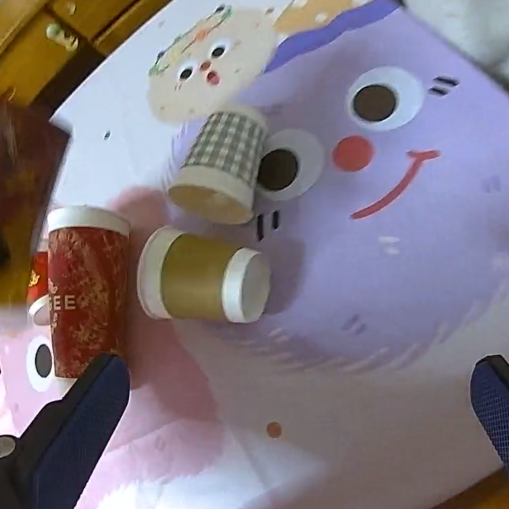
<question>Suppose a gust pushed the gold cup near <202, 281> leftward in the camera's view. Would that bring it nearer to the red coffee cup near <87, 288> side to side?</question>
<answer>Yes</answer>
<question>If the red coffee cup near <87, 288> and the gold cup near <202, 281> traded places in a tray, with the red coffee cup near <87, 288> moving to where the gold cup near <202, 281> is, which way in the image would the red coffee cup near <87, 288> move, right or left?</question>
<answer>Right</answer>
